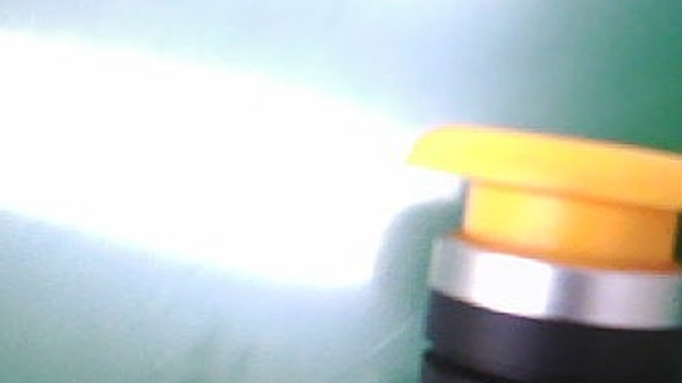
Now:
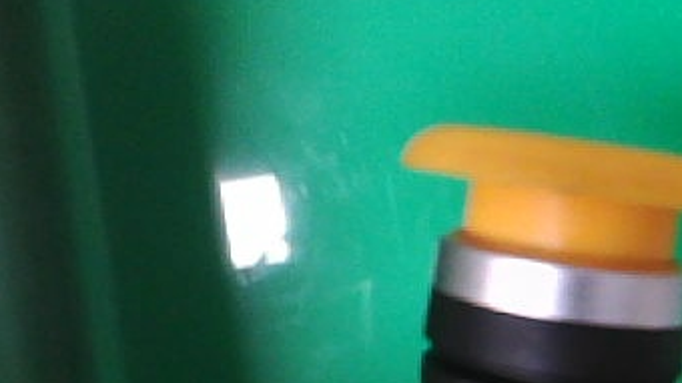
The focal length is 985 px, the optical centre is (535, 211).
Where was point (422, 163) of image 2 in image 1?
moved
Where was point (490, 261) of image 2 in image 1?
moved
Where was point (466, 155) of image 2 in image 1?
moved
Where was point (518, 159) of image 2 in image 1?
moved
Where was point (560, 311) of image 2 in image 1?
moved
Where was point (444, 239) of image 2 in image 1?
moved
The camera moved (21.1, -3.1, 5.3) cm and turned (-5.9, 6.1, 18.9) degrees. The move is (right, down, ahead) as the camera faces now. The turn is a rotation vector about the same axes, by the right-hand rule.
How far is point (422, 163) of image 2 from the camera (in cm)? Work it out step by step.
In image 1: it moved, so can't triangulate
Depth by eye ~ 10.8 cm
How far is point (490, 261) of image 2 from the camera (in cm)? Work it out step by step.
In image 1: it moved, so can't triangulate
Depth by eye ~ 10.1 cm
